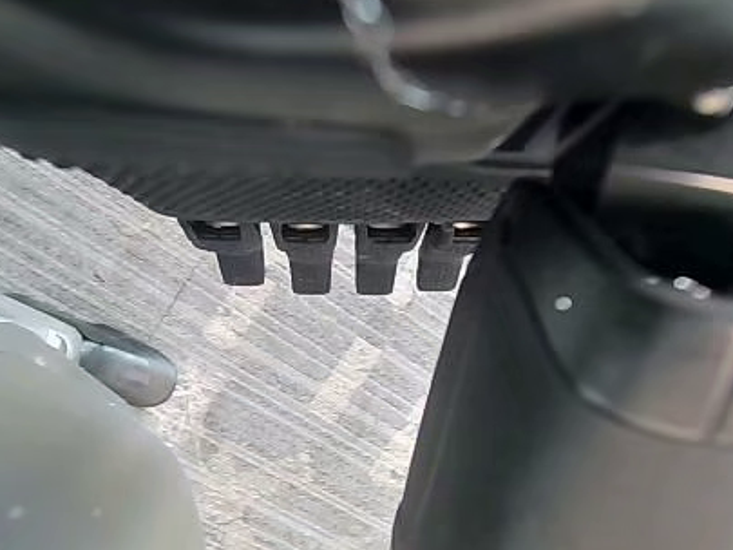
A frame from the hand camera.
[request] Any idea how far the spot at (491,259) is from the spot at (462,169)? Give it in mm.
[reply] 12mm.
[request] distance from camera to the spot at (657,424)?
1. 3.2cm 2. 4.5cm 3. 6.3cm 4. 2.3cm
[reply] 2. 4.5cm
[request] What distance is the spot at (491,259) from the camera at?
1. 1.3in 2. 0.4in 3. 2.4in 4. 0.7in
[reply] 3. 2.4in
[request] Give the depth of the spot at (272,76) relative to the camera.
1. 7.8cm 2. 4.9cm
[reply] 2. 4.9cm
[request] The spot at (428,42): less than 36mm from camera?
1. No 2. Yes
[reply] 1. No
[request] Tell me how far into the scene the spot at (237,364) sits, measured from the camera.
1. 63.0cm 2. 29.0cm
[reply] 1. 63.0cm
